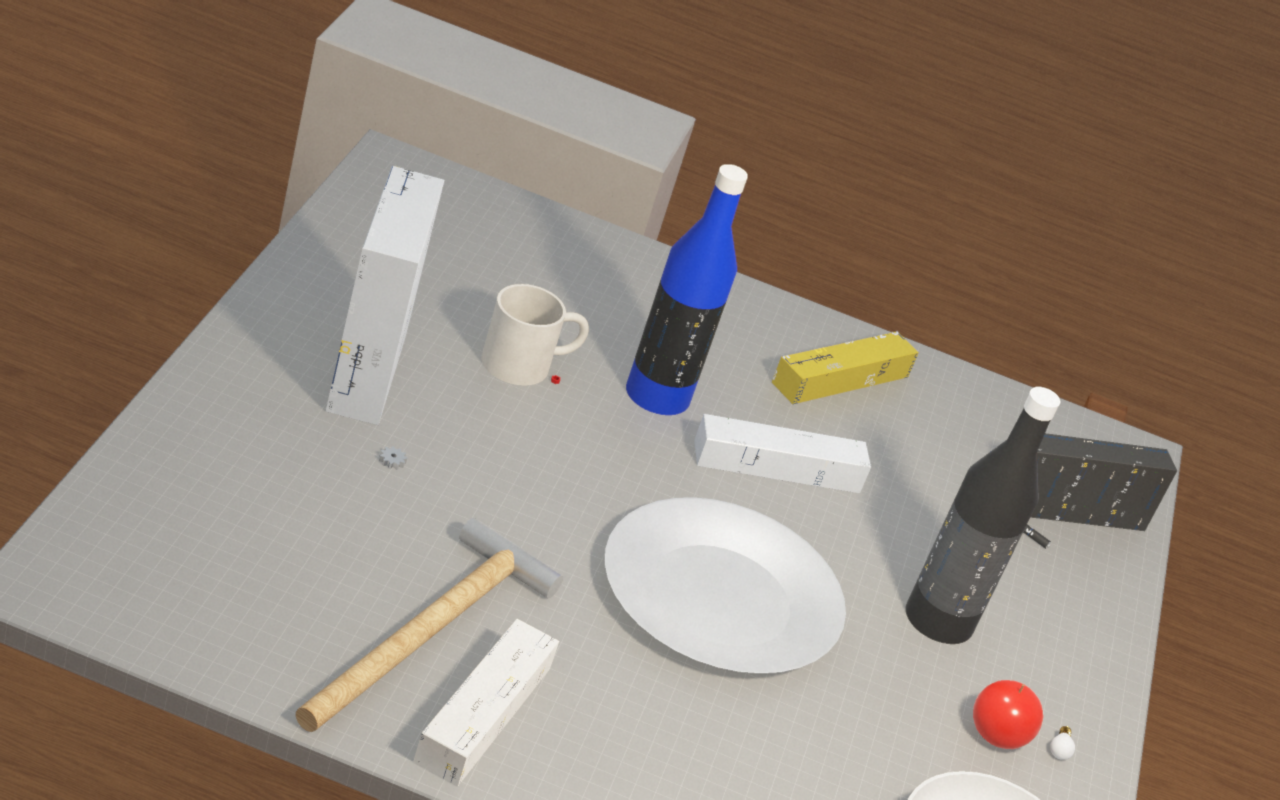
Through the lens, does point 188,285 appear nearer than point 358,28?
No

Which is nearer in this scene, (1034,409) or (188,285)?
(1034,409)

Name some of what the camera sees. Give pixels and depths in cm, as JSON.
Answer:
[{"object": "plate", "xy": [725, 585], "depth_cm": 222.8}]

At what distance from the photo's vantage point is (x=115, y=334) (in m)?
3.68

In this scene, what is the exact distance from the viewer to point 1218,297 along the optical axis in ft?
15.68

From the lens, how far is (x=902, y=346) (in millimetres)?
2599

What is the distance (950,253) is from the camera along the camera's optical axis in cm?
462.4

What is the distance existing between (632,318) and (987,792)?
2.536ft

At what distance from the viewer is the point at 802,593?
224.3 centimetres

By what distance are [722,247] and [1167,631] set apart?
1792mm

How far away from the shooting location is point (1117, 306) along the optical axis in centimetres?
463.4

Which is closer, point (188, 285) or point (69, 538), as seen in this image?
point (69, 538)

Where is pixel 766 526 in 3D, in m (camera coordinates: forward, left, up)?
(2.297, -0.133, -0.133)

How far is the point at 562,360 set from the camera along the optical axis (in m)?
2.47

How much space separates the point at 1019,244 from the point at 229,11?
176.6cm

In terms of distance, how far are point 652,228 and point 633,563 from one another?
148.9 cm

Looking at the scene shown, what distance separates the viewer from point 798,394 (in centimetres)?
250.8

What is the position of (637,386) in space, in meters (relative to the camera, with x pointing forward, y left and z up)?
(2.428, 0.003, 0.015)
